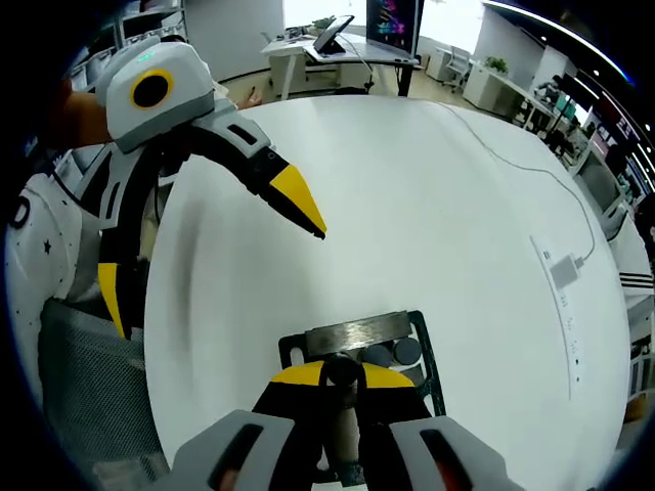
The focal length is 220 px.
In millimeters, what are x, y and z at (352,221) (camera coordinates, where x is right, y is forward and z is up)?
(18, 246, 43)

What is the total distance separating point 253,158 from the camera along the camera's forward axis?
0.394 ft

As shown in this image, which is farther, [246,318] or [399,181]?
[399,181]

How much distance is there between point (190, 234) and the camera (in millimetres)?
235

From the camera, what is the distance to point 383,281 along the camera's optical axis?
0.705 ft

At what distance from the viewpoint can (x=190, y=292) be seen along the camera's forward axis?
0.663ft

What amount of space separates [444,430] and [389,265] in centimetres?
18.5

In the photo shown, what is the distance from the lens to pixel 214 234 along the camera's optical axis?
0.235 metres

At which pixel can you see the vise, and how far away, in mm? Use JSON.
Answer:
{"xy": [359, 335], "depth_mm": 149}

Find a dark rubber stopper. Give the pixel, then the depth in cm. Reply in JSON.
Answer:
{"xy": [341, 367], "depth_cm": 11.3}

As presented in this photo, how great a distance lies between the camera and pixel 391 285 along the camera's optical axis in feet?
0.699

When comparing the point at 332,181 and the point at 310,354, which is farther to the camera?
the point at 332,181

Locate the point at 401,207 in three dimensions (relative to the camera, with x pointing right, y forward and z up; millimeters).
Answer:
(81, 259, 65)

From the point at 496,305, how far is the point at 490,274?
0.040 metres

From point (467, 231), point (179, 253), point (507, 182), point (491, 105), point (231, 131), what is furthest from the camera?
point (491, 105)

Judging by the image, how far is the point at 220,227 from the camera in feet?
0.787

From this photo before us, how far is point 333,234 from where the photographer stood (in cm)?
23.8

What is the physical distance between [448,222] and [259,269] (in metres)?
0.235

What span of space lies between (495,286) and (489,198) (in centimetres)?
15.6
